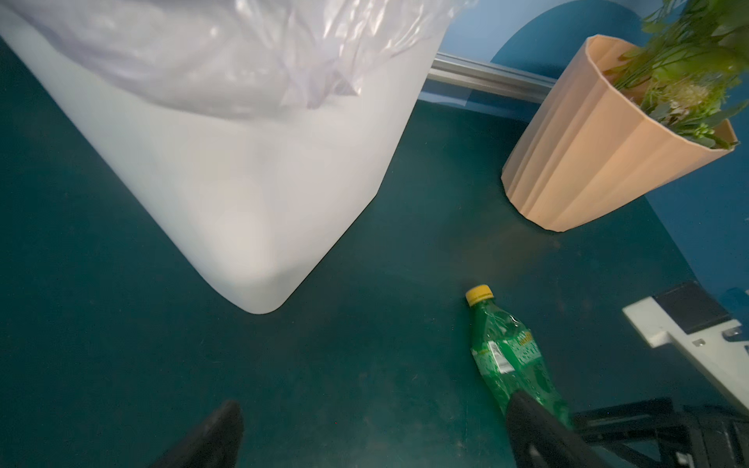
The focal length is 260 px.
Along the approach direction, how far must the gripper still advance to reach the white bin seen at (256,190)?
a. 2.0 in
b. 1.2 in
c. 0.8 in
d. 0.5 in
a.
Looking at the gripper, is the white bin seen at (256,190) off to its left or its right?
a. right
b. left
b.
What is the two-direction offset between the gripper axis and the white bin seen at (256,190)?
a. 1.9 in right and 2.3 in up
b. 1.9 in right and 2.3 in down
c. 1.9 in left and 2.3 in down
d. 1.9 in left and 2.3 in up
d.
